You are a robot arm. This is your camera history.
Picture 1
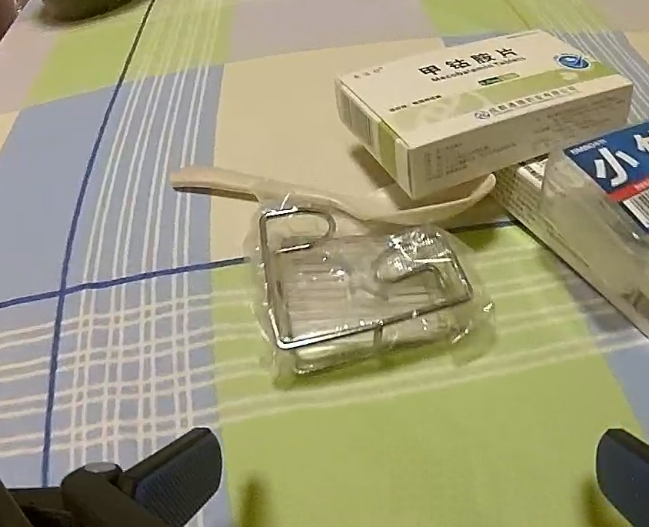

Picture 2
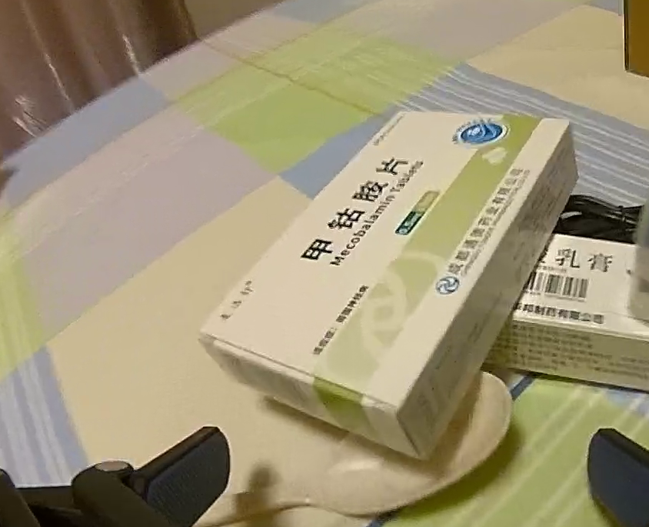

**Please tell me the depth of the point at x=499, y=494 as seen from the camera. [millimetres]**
148

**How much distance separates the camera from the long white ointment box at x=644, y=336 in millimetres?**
142

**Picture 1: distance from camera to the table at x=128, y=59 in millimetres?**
375

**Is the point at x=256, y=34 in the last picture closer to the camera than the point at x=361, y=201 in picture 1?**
No

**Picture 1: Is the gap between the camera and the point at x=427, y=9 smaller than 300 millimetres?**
No

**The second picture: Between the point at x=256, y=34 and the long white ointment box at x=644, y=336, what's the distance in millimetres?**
449

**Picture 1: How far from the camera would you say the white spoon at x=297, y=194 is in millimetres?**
266

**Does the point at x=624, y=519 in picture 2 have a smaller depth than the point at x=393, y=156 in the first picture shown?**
Yes

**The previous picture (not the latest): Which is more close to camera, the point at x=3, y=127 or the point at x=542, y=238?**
point at x=542, y=238

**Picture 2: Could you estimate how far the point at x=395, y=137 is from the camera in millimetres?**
205

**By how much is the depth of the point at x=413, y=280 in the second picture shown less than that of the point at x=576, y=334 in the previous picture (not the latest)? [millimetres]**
61

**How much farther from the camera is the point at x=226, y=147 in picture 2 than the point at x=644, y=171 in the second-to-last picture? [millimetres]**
155

